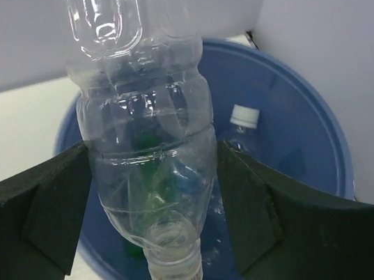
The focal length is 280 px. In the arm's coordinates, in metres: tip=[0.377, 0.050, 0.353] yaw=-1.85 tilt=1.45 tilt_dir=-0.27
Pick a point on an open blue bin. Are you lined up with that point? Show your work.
Open blue bin: at (309, 106)
Spot straight below the gripper: (155, 146)
Offset right in the picture ≈ 0.135 m
Offset up in the picture ≈ 0.078 m
Picture right, in the arm's axes = (cos(yaw), sin(yaw)) = (cos(-1.85), sin(-1.85)) = (-0.276, -0.961)
Picture up, in the arm's axes = (-sin(yaw), cos(yaw)) = (0.961, -0.276)
Move = offset right × picture right + offset up × picture up = 0.135 × (-0.276, -0.961) + 0.078 × (0.961, -0.276) = (0.038, -0.151) m
New position = tip + move = (0.377, 0.050) + (0.038, -0.151) = (0.415, -0.101) m
Distance to move = √(0.038² + (-0.151)²) = 0.156 m
Lined up (within 0.02 m)? 0.156 ≥ 0.02, so no
